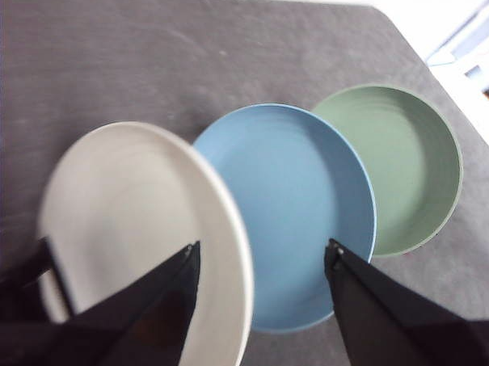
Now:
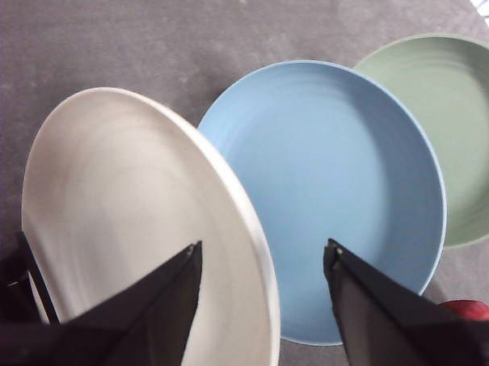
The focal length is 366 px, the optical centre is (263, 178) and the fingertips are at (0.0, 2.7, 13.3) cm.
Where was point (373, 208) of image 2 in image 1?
[326, 220]
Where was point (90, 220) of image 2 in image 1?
[101, 229]
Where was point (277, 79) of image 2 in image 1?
[252, 118]
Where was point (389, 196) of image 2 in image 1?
[338, 211]
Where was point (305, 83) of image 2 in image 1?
[275, 121]
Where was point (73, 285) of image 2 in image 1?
[79, 285]
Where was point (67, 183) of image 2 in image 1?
[84, 199]
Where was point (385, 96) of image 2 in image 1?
[335, 134]
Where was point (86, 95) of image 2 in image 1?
[109, 127]
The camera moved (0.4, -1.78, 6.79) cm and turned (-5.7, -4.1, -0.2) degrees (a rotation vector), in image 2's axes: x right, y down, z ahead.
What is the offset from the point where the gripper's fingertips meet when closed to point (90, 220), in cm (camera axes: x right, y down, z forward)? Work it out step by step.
In image 1: (101, 229)
Lens distortion: small
Corrected for the turn = (101, 229) rotated by (5.7, 4.1, 0.2) degrees = (133, 191)
Shift in x = 133 - 90 = 43 px
Pixels from centre = 133 - 263 = -130 px
Depth = (focal length * move right - pixels from centre * move ahead) / shift = (366 * 0.4 - (-130) * 6.79) / 43 = (146.4 - (-882.7)) / 43 = 1029.1 / 43 = 23.9 cm
Right of the camera = (x - centre x) * depth / focal length = (90 - 263) * 23.9 / 366 = -11.3 cm
Down from the camera = (y - centre y) * depth / focal length = (220 - 178) * 23.9 / 366 = 2.7 cm
From the fingertips = (right, down, depth) - fingertips = (-11.3, 2.7, 23.9) - (0.0, 2.7, 13.3) = (-11.3, 0.0, 10.6) cm
If I closed now, would that point be between the fingertips? no
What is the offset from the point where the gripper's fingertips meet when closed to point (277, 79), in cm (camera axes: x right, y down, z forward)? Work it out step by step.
In image 1: (252, 118)
Lens distortion: small
Corrected for the turn = (252, 118) rotated by (5.7, 4.1, 0.2) degrees = (279, 80)
Shift in x = 279 - 277 = 2 px, too small to triangulate
Depth by eye: about 27.2 cm
Right of the camera = (x - centre x) * depth / focal length = (277 - 263) * 27.2 / 366 = 1.0 cm
Down from the camera = (y - centre y) * depth / focal length = (79 - 178) * 27.2 / 366 = -7.4 cm
From the fingertips = (right, down, depth) - fingertips = (1.0, -7.4, 27.2) - (0.0, 2.7, 13.3) = (1.0, -10.1, 13.9) cm
If I closed now, would that point be between the fingertips? no
